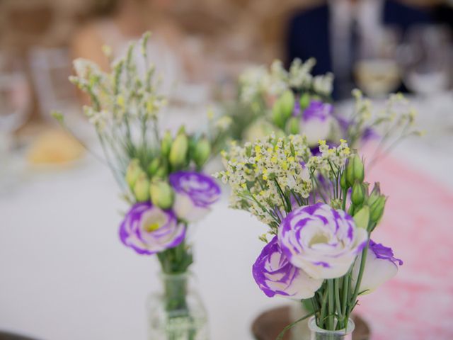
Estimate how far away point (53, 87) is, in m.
1.567
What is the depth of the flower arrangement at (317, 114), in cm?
67.9
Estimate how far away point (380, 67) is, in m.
1.679
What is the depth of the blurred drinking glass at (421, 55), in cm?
145.4
